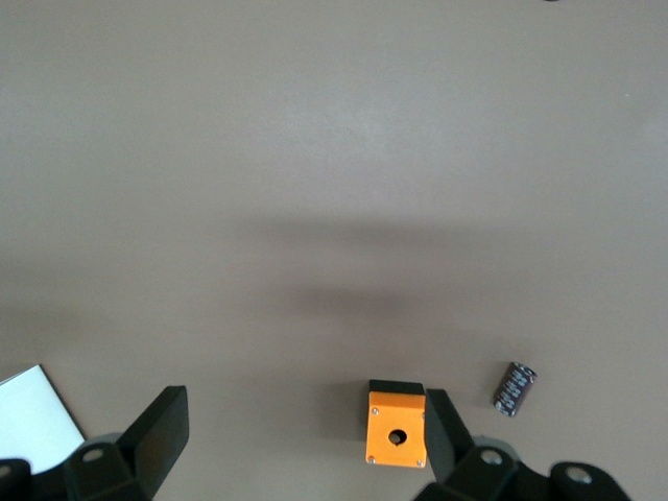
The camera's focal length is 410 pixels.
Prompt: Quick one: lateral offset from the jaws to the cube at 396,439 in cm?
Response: right by 8.5cm

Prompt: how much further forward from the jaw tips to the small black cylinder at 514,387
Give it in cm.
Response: about 31.8cm

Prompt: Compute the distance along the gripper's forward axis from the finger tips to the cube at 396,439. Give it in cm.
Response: about 30.0cm

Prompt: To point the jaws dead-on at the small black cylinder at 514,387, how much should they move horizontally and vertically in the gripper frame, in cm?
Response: right by 23.4cm, down by 14.7cm

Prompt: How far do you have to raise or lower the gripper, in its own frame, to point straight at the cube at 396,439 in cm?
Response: down by 20.4cm

